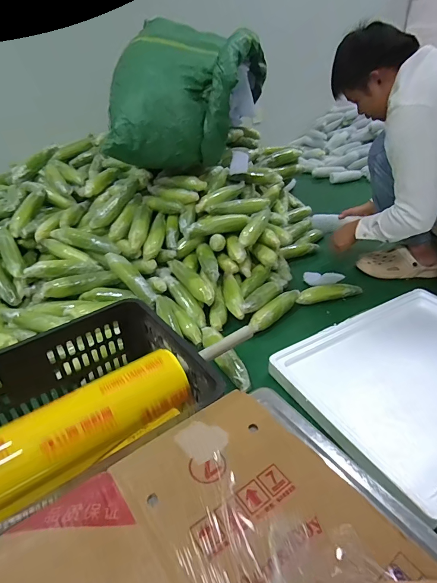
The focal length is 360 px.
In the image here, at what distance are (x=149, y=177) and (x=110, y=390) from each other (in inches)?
40.48

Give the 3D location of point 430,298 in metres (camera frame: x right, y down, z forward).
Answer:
(0.613, 0.020, 1.039)

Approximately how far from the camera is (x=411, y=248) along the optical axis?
1.232 metres

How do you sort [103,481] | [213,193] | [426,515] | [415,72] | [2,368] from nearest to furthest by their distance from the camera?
[103,481] → [426,515] → [2,368] → [415,72] → [213,193]

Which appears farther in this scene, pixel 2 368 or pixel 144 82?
pixel 144 82

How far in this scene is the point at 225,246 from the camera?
1.202m

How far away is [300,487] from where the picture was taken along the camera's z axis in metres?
0.388

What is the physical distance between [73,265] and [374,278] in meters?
1.016

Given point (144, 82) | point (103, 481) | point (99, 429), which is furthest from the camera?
point (144, 82)

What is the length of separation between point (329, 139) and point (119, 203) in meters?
1.726

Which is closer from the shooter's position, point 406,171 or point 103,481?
point 103,481

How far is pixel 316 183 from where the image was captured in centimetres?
207.4

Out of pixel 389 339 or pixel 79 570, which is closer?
pixel 79 570

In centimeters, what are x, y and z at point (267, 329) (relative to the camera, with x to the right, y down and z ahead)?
(14.6, 11.4, 106.6)

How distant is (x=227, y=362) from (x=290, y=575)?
0.587 metres

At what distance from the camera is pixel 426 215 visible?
0.962 m

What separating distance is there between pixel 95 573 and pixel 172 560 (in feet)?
0.227

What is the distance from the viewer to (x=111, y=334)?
749 mm

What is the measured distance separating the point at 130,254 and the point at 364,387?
78.9 cm

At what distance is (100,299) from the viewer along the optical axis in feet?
3.635

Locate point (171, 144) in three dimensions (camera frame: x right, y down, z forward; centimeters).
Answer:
(-15.3, -47.6, 116.3)

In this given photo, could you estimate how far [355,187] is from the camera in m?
1.985

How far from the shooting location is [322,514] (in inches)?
14.40
